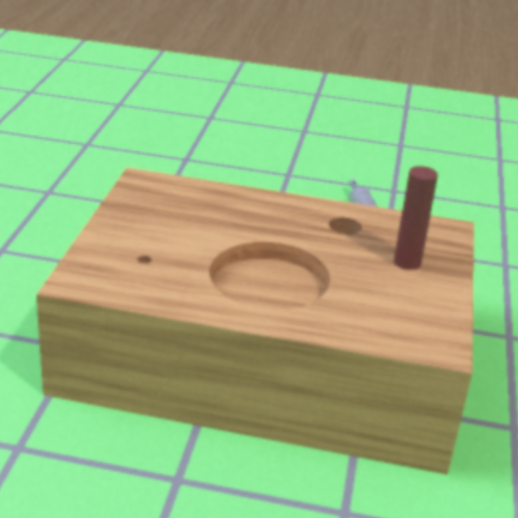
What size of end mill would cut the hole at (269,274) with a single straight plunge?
1.6in
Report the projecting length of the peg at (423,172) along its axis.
1.4in
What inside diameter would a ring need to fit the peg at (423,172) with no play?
0.4in
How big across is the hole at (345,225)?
0.5in
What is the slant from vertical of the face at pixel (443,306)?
90 deg
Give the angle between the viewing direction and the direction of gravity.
57 deg
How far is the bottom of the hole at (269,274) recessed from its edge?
0.3in
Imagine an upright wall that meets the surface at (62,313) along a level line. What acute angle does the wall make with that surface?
0 deg
